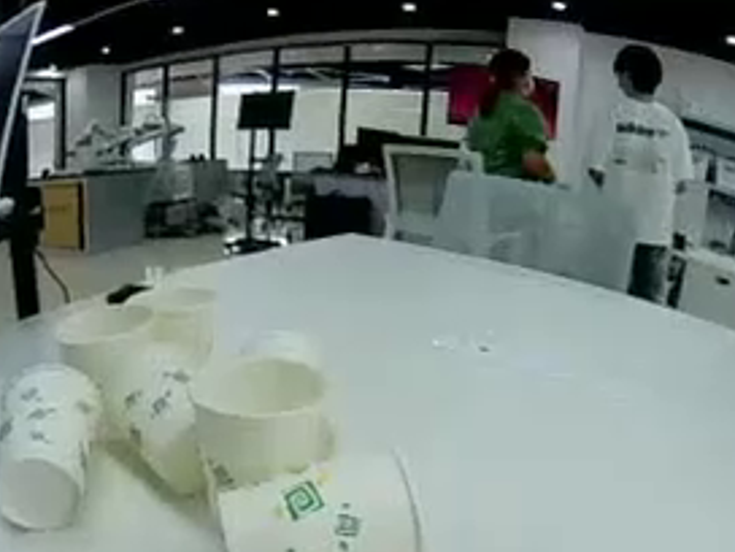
Q1. Between the point at (122, 231) and the point at (349, 169), how far is it?
(A) 6.3 ft
(B) 3.7 ft
A1. (A)

Q2. Estimate how far from the lens the point at (349, 169) is.
(A) 7.5 ft
(B) 14.4 ft
A2. (B)

Q3. which one closer to camera, the point at (25, 466) or the point at (695, 215)?
(A) the point at (695, 215)
(B) the point at (25, 466)
A3. (B)

Q4. please estimate depth for the point at (312, 144)
(A) 17.9 ft
(B) 31.6 ft
(C) 5.8 ft
(D) 10.2 ft
A4. (A)

Q5. How far off is the point at (122, 231) from whoever took this picture?
(A) 25.3 ft
(B) 8.6 ft
(C) 14.8 ft
A5. (C)

